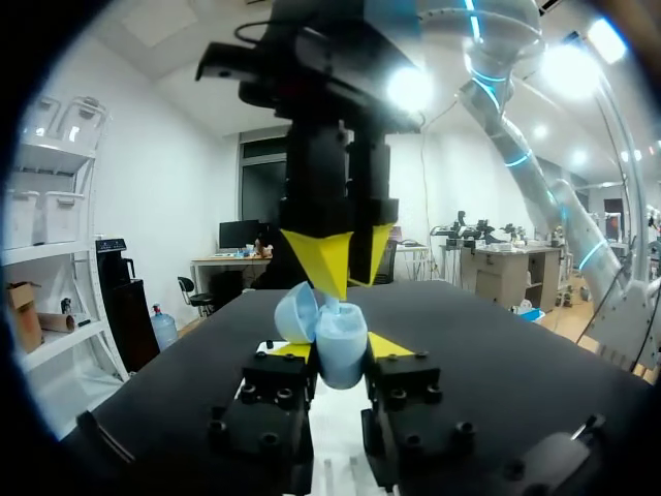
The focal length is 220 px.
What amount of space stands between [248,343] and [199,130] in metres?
2.881

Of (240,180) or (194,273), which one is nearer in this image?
(194,273)

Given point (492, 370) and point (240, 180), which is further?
point (240, 180)

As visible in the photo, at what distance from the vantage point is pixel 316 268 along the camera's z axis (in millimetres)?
94

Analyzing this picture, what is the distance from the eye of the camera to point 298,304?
107 millimetres

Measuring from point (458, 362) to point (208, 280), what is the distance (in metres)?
2.644

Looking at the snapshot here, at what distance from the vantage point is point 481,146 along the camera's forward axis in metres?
2.594

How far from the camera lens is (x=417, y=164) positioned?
8.885 ft

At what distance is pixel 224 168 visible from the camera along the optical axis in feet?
8.696

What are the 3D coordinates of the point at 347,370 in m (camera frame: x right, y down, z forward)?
(0.004, 0.058, 0.096)

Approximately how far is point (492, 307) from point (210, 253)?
112.23 inches

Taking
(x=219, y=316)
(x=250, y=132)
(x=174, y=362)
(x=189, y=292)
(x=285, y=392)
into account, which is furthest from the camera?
(x=250, y=132)

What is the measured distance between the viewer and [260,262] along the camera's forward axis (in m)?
2.003

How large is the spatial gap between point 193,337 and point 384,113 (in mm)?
442

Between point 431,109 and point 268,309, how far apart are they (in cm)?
286.5

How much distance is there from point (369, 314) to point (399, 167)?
2711 millimetres

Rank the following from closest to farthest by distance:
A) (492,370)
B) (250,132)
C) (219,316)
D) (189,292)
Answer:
(492,370), (219,316), (189,292), (250,132)

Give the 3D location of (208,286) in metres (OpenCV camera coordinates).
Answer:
(-1.564, 0.401, 2.213)

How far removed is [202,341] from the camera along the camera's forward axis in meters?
0.310

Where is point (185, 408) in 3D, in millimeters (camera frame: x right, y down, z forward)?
(-167, 168, 142)

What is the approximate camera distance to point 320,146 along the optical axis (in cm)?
7.4

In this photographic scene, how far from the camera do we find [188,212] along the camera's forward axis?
1.982m

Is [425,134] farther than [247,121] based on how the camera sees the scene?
Yes
